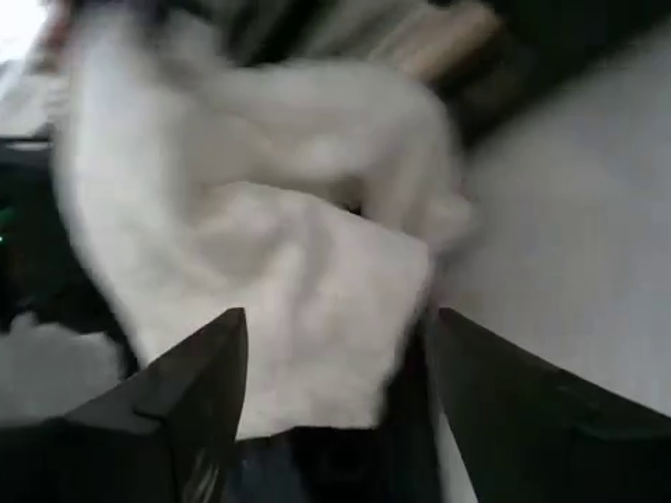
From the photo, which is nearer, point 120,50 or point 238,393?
point 238,393

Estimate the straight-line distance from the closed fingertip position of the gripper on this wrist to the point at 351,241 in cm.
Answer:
7.9

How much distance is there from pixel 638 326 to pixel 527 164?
10.5 cm

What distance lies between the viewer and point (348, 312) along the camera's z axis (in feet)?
0.594

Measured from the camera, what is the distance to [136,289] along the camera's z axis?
0.171m

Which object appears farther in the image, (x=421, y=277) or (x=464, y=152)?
(x=464, y=152)

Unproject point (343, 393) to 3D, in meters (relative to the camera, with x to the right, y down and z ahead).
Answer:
(0.003, 0.058, 0.187)

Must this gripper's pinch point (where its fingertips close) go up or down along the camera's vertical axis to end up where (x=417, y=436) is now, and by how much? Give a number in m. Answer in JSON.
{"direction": "down", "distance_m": 0.068}

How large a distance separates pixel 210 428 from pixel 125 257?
11.6cm

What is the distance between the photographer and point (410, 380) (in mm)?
229

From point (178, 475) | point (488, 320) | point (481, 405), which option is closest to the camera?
point (178, 475)

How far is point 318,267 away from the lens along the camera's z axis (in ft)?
0.585

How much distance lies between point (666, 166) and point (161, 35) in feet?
0.694

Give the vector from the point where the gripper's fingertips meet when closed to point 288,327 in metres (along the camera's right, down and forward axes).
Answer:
(-0.019, 0.010, 0.061)

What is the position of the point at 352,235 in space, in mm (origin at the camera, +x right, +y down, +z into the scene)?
(7, -7, 186)

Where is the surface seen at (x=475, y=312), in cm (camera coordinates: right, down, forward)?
(7.2, 3.1, 24.0)

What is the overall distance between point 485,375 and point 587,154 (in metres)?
0.186

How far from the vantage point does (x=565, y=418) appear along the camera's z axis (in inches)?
2.49

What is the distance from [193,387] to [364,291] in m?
0.122

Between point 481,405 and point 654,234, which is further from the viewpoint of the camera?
point 654,234

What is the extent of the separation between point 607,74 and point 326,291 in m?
0.185

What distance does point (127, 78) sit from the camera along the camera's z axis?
0.534 ft

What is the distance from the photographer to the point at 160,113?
0.539ft

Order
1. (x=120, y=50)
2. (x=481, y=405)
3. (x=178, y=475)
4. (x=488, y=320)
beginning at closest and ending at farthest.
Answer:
1. (x=178, y=475)
2. (x=481, y=405)
3. (x=120, y=50)
4. (x=488, y=320)

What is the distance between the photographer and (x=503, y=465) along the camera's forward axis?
0.255 ft

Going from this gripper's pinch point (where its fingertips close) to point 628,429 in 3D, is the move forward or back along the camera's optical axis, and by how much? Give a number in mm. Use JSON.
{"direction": "back", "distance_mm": 50}

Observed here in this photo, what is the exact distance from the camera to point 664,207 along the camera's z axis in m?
0.192
